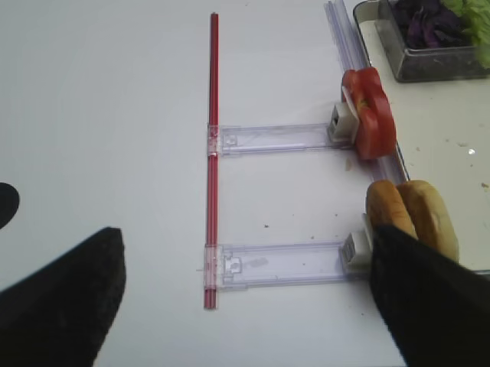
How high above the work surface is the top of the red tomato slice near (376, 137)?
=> 6.8cm
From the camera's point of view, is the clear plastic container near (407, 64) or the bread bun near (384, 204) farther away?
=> the clear plastic container
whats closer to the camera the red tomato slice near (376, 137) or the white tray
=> the red tomato slice
